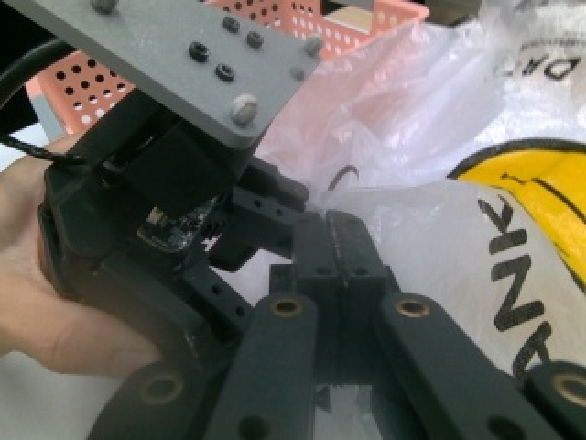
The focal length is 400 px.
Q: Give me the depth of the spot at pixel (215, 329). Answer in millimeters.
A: 112 millimeters
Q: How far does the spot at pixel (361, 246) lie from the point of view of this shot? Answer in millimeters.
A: 114 millimeters
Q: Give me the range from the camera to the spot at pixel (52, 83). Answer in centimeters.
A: 35.7 centimeters
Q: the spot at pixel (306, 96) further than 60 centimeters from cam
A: no
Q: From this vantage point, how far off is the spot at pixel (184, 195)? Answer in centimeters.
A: 8.9 centimeters
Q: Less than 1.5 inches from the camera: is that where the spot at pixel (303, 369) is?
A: no
